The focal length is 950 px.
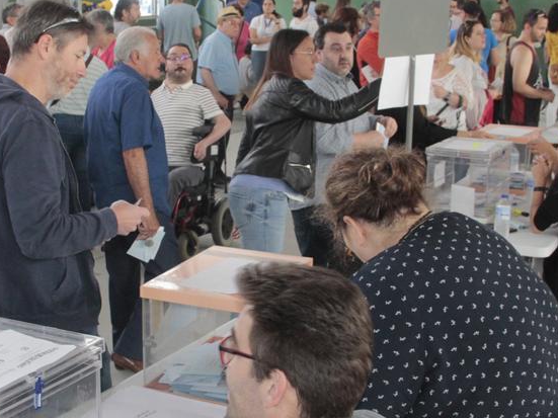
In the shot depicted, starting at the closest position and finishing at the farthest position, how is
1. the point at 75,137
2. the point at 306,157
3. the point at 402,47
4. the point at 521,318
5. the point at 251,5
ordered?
the point at 521,318
the point at 402,47
the point at 306,157
the point at 75,137
the point at 251,5

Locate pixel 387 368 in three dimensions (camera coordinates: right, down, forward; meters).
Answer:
(0.21, 0.31, 1.83)

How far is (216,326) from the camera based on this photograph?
2.80 m

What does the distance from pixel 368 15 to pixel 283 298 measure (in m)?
8.99

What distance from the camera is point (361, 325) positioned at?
4.73 ft

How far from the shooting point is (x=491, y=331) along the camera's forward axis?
1869 mm

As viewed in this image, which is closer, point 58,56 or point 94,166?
point 58,56

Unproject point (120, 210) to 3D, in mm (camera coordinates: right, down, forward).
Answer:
(-456, 3, 2698)

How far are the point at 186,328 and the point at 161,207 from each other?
1327mm

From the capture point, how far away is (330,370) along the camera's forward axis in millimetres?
1394

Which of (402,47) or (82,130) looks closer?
(402,47)

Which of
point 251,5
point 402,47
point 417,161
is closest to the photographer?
point 417,161

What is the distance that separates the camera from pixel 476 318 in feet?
6.13

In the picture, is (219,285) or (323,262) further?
(323,262)

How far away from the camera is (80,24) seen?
104 inches

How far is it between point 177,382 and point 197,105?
307 cm

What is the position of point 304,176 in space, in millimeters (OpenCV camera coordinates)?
(113, -147, 4346)

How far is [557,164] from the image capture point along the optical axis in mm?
4533

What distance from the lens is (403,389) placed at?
1.84m

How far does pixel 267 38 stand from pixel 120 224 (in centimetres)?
874

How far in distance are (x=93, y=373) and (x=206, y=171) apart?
4.26m

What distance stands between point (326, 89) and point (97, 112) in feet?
3.92

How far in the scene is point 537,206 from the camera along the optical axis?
465 cm
